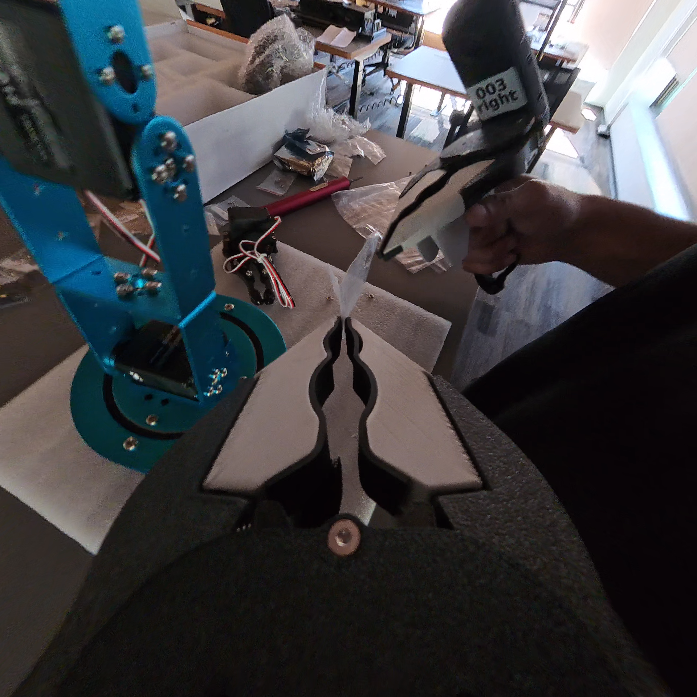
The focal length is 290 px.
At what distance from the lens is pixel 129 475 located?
0.682 feet

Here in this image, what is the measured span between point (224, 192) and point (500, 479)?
46.6cm

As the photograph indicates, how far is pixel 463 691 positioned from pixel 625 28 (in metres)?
6.670

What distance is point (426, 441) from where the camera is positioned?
0.243 feet

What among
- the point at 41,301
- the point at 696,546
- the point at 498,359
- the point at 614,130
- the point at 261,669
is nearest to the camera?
the point at 261,669

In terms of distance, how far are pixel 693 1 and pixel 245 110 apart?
19.661ft

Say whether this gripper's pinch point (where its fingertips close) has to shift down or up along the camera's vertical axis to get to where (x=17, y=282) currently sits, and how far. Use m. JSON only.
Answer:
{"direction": "up", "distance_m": 0.050}

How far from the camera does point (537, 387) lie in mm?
259

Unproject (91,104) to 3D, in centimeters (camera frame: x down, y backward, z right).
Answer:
(-6.0, -7.2, -6.3)

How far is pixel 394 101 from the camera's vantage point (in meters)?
3.378

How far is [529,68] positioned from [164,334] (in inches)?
11.96

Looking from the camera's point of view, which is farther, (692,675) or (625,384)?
(625,384)

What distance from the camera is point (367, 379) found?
9.9 centimetres

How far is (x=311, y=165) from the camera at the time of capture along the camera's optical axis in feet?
1.430

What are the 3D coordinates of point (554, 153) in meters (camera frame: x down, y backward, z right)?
(-2.233, -3.353, 2.358)

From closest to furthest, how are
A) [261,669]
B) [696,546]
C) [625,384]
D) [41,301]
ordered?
[261,669] → [696,546] → [625,384] → [41,301]

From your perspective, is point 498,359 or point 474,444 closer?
point 474,444

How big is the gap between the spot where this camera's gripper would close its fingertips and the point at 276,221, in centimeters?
21.4

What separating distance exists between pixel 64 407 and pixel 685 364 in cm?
42.2

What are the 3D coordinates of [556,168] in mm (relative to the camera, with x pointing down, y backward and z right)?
(-1929, -3137, 2229)

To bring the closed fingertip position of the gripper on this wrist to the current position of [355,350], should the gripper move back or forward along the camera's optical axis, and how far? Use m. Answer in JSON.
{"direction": "back", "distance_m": 0.035}

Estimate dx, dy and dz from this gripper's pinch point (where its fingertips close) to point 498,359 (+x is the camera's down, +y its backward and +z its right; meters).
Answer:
(0.075, -1.514, 0.858)

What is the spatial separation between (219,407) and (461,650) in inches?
2.85

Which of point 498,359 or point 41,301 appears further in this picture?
point 498,359

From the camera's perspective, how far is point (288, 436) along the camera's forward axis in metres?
0.075

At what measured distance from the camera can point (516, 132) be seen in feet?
0.685

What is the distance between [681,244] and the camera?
0.256 m
